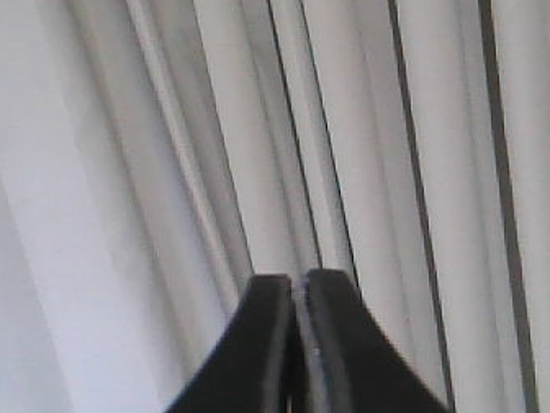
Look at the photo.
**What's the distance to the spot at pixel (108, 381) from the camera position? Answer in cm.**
107.1 centimetres.

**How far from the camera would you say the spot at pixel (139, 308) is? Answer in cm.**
102.8 centimetres.

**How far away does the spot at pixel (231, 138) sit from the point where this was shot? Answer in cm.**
101.9 centimetres.

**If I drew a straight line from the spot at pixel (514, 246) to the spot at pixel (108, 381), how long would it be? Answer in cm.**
55.6 centimetres.

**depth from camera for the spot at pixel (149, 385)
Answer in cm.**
106.4 centimetres.

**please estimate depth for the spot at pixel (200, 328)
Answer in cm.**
109.7 centimetres.

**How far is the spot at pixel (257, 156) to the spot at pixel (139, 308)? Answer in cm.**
23.9 centimetres.

